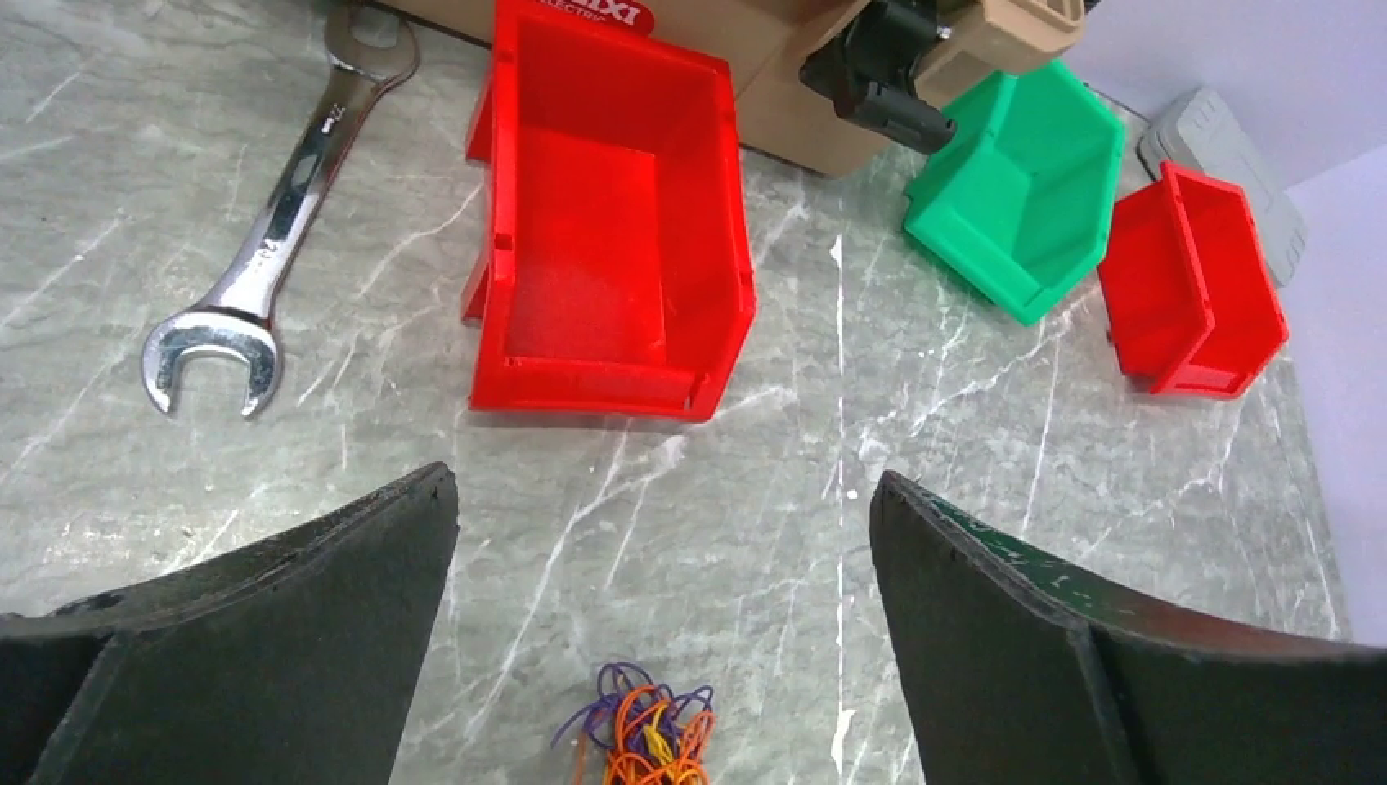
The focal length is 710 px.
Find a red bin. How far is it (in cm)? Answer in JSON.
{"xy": [1196, 319], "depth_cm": 53.4}
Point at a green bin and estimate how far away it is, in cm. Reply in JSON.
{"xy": [1013, 192], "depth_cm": 57.9}
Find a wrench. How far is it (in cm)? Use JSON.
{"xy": [223, 327], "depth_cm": 29.4}
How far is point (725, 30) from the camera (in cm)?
35.1
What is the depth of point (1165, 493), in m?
0.57
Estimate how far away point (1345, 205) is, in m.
0.76
